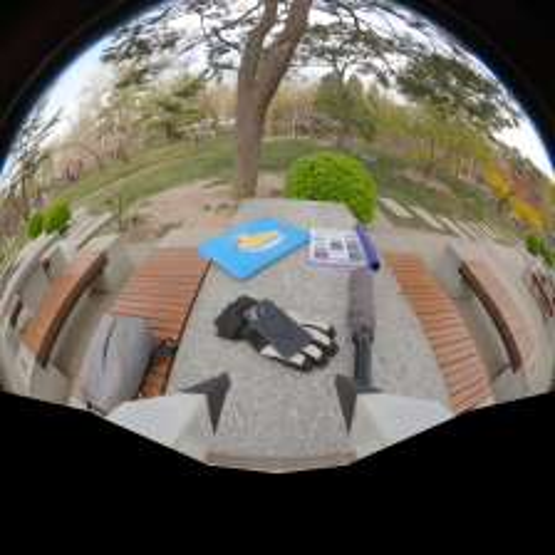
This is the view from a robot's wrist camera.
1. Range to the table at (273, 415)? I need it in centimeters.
32.4cm or so.
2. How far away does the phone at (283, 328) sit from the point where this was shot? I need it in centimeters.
43.6cm or so.
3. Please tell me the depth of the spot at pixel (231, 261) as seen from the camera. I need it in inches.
I'd estimate 25.8in.
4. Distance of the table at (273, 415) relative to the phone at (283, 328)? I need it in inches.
7.0in or so.
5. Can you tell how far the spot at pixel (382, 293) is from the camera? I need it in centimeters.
About 58.0cm.
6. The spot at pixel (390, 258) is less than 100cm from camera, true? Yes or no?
No
